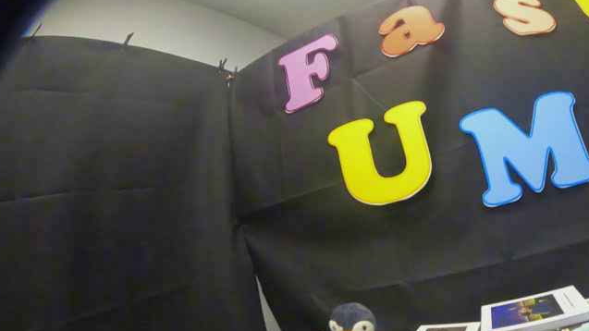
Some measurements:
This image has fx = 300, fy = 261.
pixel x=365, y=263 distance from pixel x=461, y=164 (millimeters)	485
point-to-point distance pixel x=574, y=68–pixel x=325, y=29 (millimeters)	953
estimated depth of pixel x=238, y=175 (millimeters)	1273
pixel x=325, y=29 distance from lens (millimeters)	1181
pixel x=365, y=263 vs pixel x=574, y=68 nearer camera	pixel x=574, y=68
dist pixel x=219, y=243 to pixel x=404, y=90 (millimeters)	896
